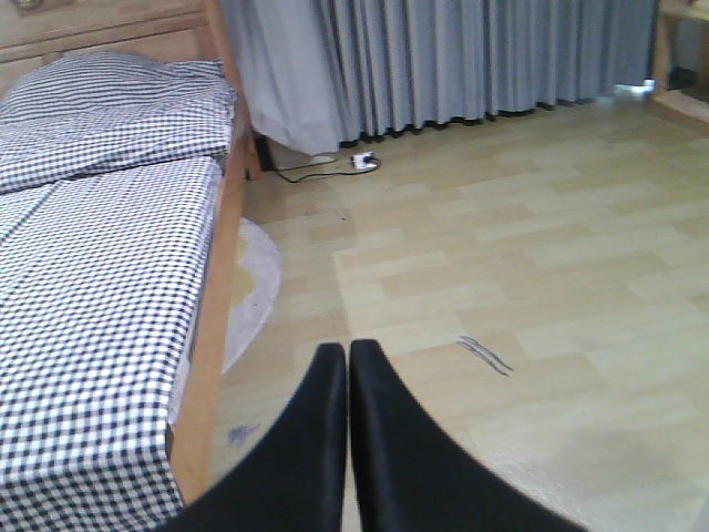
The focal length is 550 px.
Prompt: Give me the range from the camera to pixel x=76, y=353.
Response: Around 89.6 cm.

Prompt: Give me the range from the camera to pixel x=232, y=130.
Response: Around 193.9 cm.

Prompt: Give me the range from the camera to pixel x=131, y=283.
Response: Around 105.9 cm.

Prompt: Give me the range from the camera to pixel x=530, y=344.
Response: Around 145.6 cm.

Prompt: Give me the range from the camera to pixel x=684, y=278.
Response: Around 159.5 cm.

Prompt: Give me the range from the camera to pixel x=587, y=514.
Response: Around 103.9 cm.

